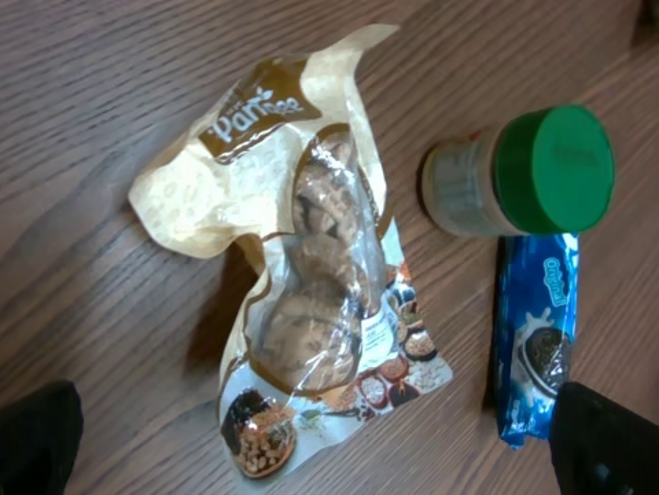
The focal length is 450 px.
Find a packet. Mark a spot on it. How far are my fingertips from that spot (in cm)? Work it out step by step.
Where the fingertips would meet: pixel (304, 406), depth ≈ 9.5 cm
Packet: pixel (267, 183), depth ≈ 21.1 cm
Ahead = object depth - fingertip depth = 21.1 - 9.5 = 11.6 cm
Right of the fingertips ≈ -1.9 cm
Down from the fingertips ≈ -6.4 cm
Total distance = √(ahead² + right² + down²) = √(11.6² + (-1.9)² + (-6.4)²) = 13.4 cm
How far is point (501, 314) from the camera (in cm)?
31.1
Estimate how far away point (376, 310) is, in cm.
22.2
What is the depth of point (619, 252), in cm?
38.2
